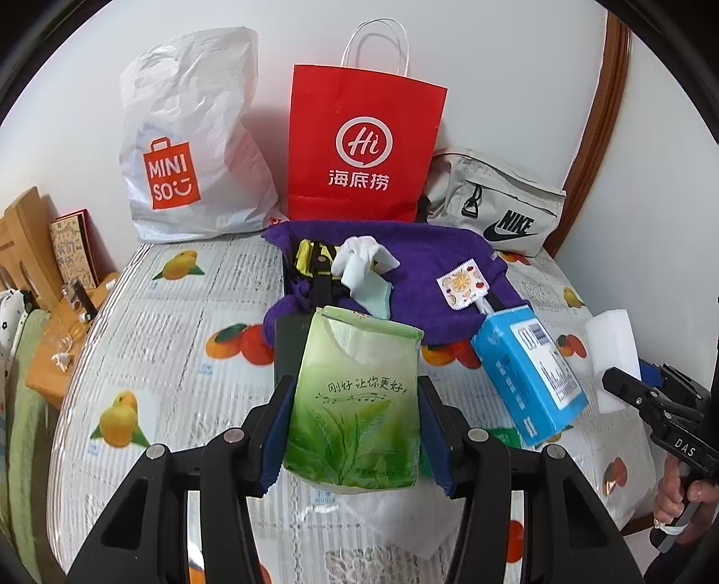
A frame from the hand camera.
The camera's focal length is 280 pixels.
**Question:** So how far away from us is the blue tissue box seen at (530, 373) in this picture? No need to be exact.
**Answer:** approx. 0.24 metres

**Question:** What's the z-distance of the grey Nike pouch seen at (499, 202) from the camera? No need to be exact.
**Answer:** approx. 0.44 metres

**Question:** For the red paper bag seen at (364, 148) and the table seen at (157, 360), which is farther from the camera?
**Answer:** the red paper bag

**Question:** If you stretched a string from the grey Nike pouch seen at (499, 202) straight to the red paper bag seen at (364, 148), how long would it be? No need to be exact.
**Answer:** approx. 0.27 metres

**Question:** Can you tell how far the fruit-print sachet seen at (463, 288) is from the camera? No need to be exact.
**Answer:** approx. 0.37 metres

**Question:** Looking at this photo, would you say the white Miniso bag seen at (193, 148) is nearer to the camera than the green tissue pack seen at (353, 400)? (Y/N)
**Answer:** N

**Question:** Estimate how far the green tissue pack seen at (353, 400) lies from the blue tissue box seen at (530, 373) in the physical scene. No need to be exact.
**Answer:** approx. 0.23 metres

